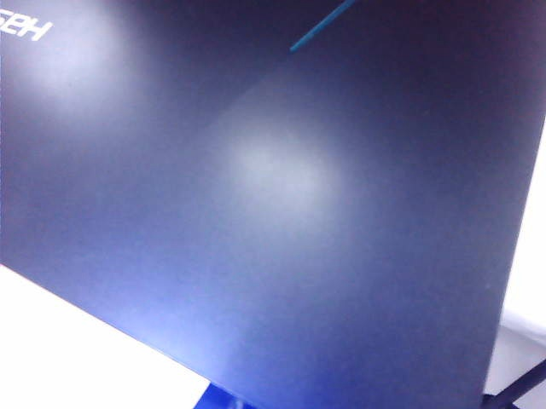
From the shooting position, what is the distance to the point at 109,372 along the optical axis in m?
0.165

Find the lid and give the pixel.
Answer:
(281, 214)

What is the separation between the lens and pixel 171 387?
0.524 feet

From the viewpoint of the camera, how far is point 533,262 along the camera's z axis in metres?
0.123

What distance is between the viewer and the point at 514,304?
119mm

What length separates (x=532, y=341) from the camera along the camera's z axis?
0.116 metres

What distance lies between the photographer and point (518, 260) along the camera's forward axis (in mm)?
124
